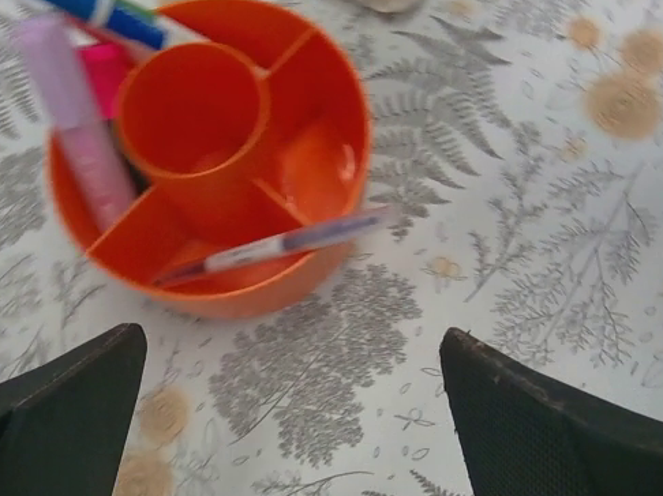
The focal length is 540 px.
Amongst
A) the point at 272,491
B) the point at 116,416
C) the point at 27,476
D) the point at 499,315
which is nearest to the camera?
the point at 27,476

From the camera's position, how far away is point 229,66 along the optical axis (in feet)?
0.76

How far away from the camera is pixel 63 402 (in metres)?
0.09

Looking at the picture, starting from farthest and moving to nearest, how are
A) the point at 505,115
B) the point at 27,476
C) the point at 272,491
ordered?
the point at 505,115, the point at 272,491, the point at 27,476

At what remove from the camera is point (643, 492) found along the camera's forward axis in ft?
0.21

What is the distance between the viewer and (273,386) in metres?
0.30

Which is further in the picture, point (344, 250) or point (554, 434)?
point (344, 250)

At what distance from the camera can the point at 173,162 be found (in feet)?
0.84

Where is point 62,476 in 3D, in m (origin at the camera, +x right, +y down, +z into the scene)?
(-0.050, 0.042, 0.094)

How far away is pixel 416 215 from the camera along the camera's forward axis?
32.6 cm

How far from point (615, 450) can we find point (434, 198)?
10.53 inches

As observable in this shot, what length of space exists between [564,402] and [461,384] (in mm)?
39

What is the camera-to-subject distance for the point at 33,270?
1.050 feet

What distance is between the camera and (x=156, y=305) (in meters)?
0.31

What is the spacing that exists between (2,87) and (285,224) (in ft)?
0.85

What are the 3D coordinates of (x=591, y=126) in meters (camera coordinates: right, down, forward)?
(0.159, -0.074, 0.341)

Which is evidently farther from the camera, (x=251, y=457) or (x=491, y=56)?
(x=491, y=56)

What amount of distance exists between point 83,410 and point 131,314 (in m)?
0.22

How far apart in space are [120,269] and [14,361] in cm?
13.2

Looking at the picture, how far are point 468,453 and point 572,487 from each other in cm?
4.8

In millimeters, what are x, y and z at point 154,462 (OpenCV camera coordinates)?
(-99, 120, 288)

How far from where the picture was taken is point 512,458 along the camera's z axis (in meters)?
0.10

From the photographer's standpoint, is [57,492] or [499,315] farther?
[499,315]
